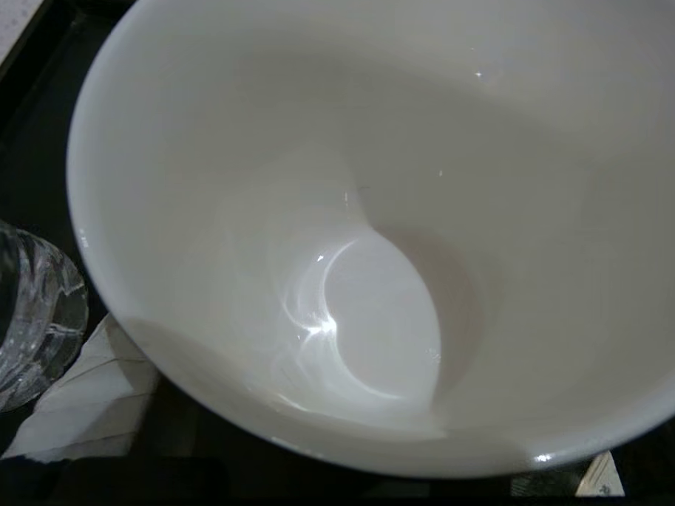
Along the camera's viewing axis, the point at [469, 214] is 118 mm out.
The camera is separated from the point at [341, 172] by 124 mm.
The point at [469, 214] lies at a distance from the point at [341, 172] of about 34 mm.
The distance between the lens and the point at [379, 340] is 125 mm.
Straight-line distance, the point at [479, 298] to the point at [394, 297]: 22 mm.
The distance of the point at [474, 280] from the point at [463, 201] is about 21 mm.
